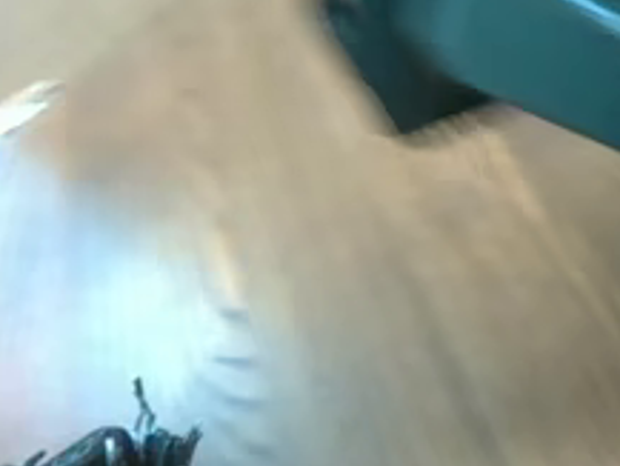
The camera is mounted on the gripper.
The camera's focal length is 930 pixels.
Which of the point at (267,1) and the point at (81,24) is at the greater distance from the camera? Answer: the point at (81,24)
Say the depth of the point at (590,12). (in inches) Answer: ~2.8 inches
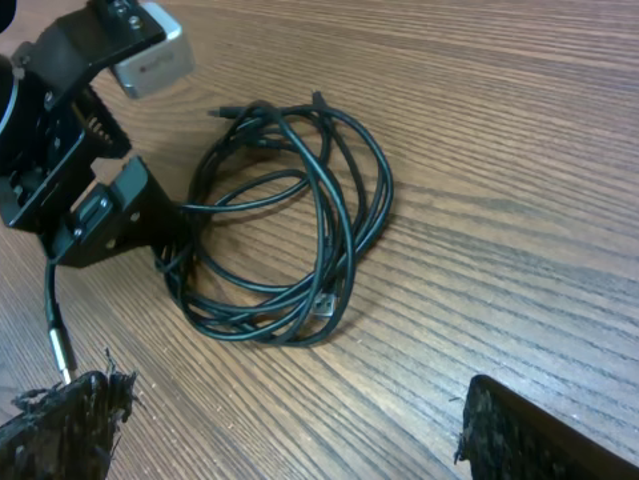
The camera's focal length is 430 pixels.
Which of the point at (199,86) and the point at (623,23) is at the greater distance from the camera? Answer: the point at (199,86)
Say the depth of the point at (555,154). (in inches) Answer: ~9.3 inches
